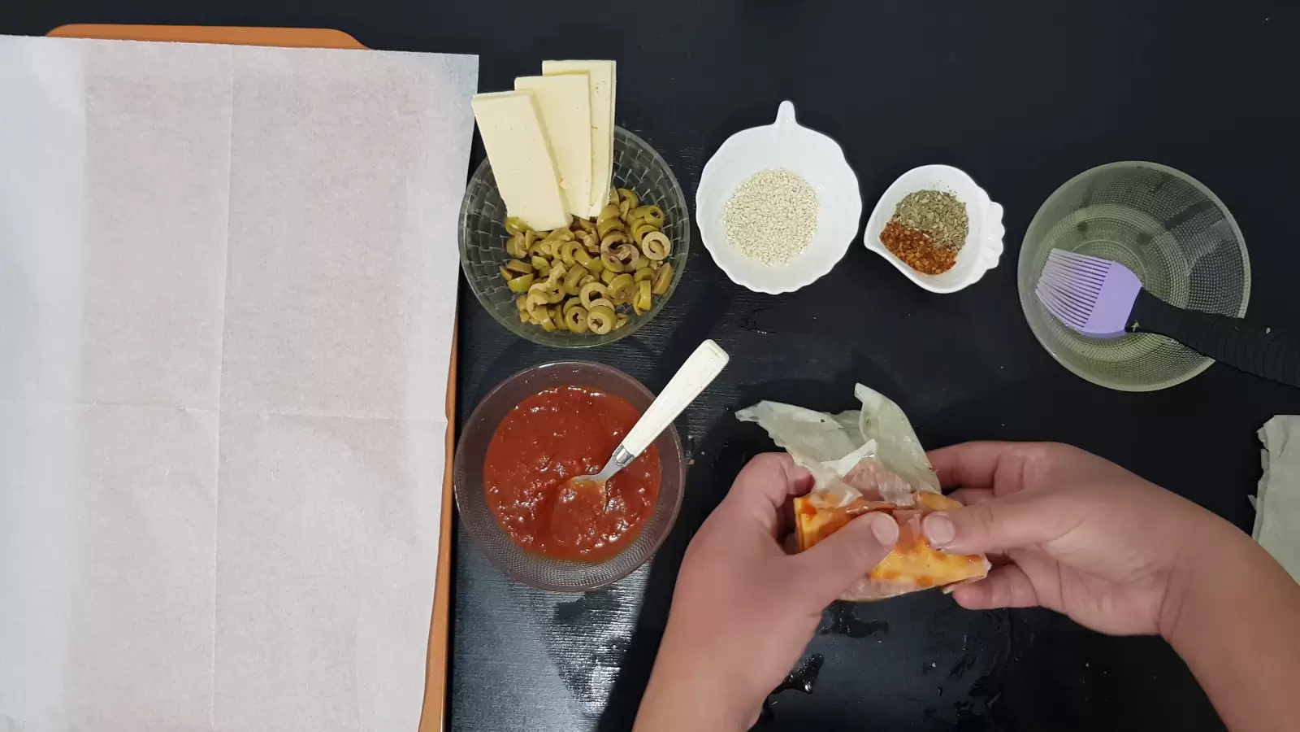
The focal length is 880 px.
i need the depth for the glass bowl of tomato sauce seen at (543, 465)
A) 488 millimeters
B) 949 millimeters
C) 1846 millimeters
A
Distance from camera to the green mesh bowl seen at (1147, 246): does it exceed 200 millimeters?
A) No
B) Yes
B
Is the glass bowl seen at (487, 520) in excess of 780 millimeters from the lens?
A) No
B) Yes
A
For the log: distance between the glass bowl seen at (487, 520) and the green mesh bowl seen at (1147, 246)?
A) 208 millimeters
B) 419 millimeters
B
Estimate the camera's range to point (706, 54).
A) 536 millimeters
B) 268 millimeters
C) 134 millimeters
A
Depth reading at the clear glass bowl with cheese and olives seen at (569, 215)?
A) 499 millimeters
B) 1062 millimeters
A
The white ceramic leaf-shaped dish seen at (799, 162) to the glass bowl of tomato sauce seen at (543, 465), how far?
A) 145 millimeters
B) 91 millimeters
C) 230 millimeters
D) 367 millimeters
C
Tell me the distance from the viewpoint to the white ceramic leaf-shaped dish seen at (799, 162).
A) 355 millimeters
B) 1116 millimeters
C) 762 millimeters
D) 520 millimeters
D
